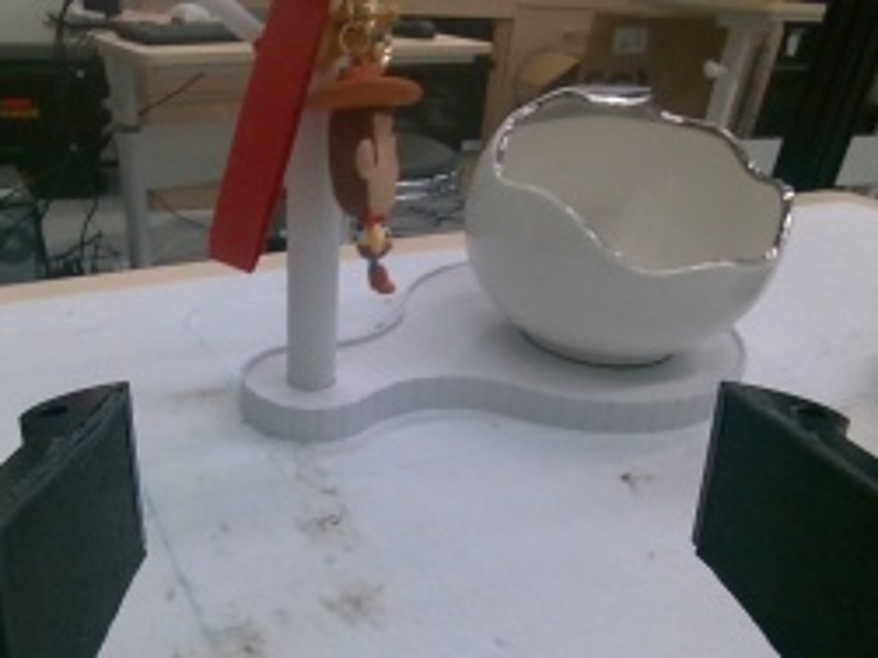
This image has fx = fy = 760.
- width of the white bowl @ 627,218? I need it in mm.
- 123 mm.
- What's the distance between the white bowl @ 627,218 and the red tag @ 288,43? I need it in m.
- 0.225 m.
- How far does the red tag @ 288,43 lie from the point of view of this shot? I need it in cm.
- 22.2 cm.
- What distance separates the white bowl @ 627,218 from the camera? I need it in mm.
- 382 mm.
